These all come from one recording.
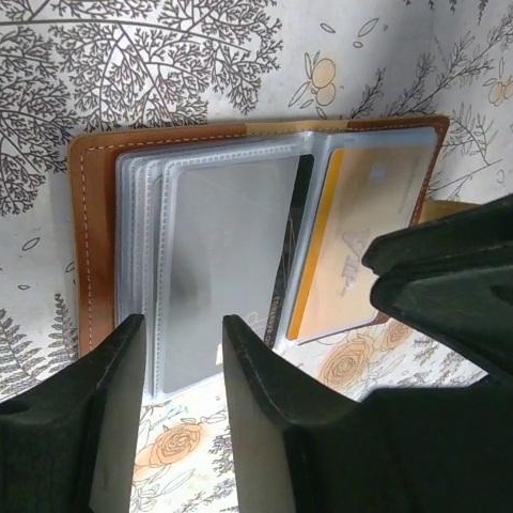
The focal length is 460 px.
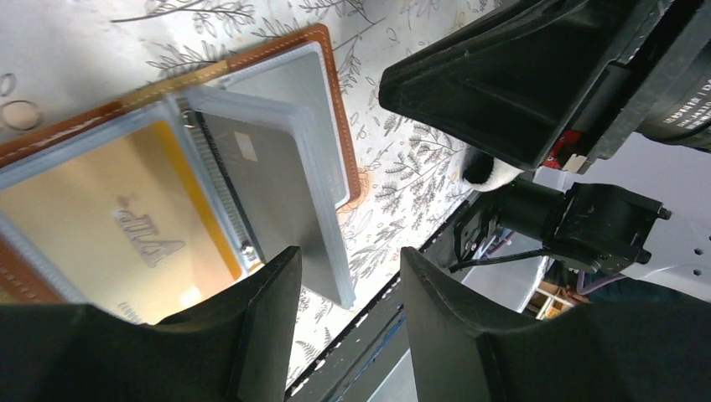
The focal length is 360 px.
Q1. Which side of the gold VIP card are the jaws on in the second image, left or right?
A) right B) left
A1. A

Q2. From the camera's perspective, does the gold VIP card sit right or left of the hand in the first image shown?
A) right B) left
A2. A

